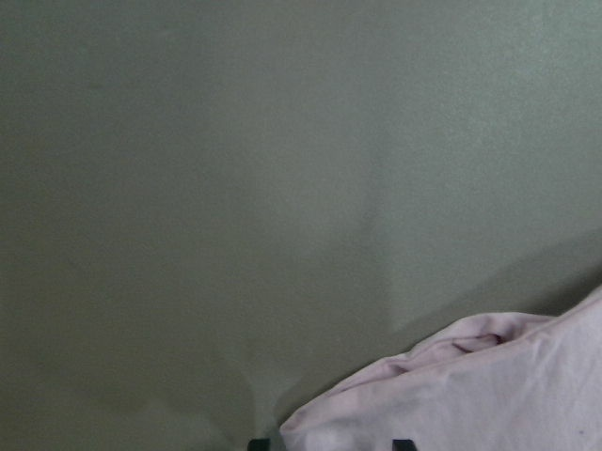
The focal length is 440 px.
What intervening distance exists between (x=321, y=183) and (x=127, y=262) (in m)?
0.079

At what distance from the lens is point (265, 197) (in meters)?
0.170

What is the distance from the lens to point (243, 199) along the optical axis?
0.169 meters

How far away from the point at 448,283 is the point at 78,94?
0.527 feet

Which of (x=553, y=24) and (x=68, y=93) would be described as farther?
(x=553, y=24)

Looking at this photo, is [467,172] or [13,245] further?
[467,172]

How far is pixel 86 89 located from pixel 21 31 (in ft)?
0.103

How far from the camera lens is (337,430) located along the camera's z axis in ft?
0.557

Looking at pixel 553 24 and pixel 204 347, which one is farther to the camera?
pixel 553 24

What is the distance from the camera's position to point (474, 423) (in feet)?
0.561

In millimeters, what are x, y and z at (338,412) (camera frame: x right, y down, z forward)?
(14, 72, 170)

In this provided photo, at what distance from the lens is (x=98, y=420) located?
16.0cm

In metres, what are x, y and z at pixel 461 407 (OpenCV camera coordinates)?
(0.062, 0.070, 0.171)

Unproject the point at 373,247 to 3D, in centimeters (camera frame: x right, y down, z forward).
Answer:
(2.9, 0.8, 17.5)

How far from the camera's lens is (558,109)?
0.186m

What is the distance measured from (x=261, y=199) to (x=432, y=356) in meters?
0.091

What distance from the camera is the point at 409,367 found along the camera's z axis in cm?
17.1

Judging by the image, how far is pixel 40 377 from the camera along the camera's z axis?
6.22 inches

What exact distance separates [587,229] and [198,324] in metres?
0.166

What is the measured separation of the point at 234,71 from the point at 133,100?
0.040 meters

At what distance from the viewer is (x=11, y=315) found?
0.157 meters
